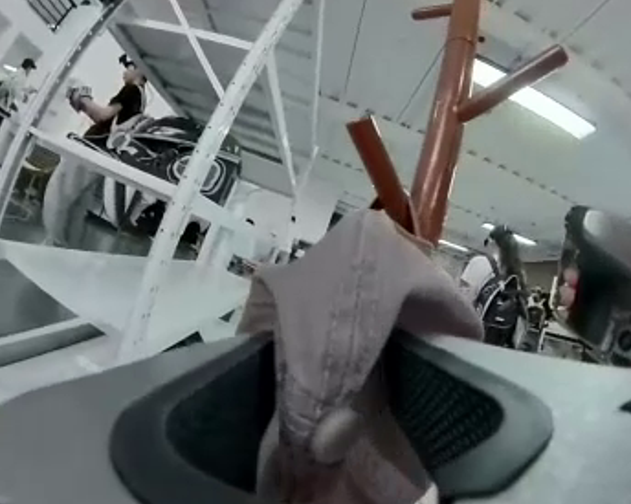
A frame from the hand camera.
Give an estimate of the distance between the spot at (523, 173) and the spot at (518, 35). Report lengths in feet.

It's about 8.4 ft.

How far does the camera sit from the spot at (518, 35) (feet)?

The spot at (518, 35) sits about 4.1 ft away.

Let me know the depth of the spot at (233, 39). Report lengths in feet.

About 1.9 ft.

